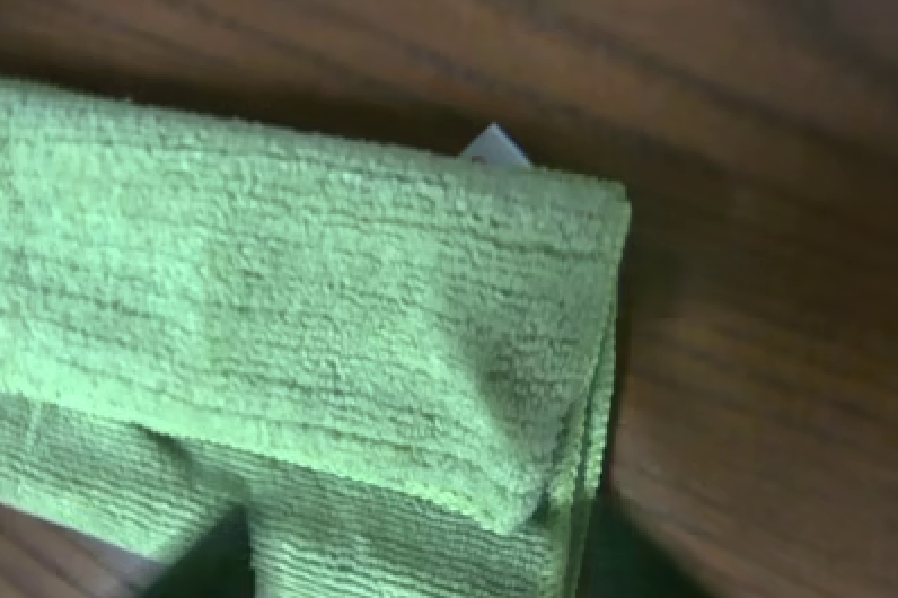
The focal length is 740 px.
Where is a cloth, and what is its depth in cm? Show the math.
Location: (150, 314)
Opposite edges: (103, 538), (175, 111)
Size in the image = sqrt((175 - 103)^2 + (538 - 111)^2) = 433 px
Real size ≈ 10.0 cm
Depth = focal length * real size / size in the image = 740 * 10.0 / 433 = 17.1 cm
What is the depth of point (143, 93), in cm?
19.8
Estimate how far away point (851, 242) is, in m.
0.147
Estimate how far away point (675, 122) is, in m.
0.158
